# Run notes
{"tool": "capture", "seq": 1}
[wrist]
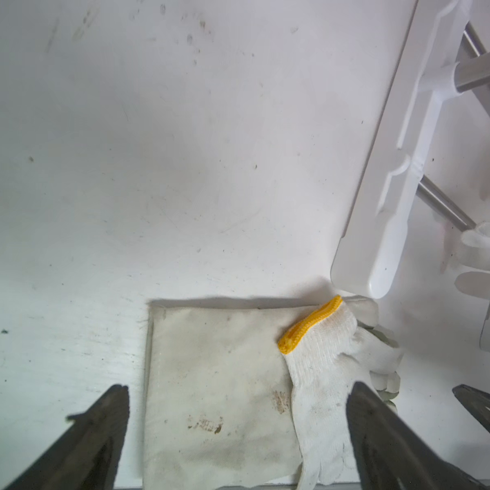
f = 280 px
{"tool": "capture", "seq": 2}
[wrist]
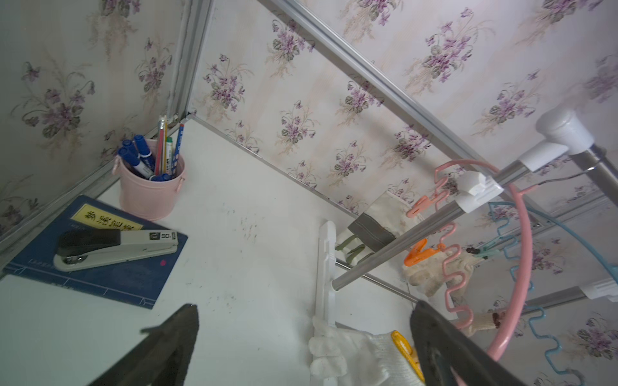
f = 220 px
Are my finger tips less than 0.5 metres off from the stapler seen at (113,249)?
yes
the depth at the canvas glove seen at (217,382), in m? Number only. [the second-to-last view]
0.208
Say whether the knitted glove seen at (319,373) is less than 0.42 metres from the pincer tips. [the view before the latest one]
yes
